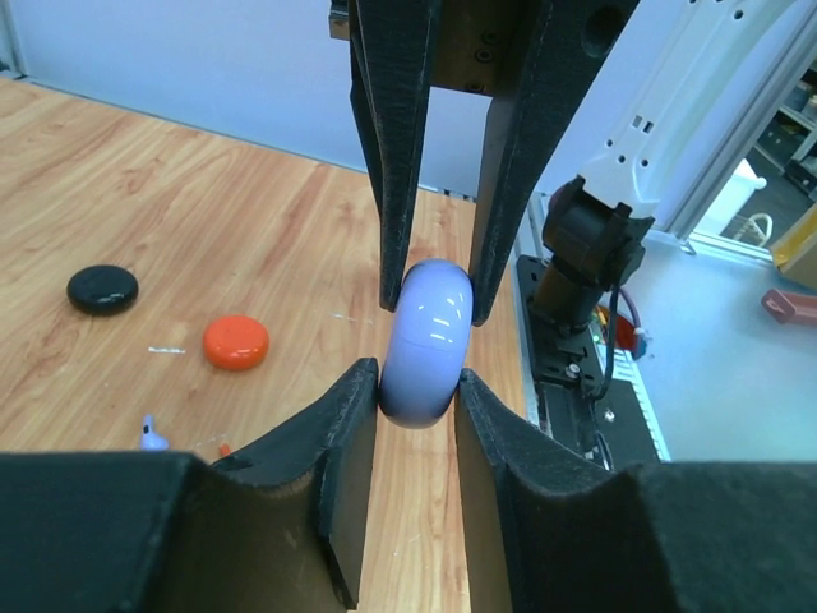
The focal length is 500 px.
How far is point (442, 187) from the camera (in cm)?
78.4
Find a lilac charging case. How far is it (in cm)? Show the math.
Pixel: (435, 305)
Edges: (409, 427), (447, 260)
Size in pixels = √((447 - 409)² + (427 - 260)²) = 171 px
Physical size ≈ 4.5 cm
Distance = focal length · physical size / size in pixels = 500 · 4.5 / 171 = 13.2 cm
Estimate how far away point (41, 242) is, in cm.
43.2
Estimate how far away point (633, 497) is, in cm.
3.2
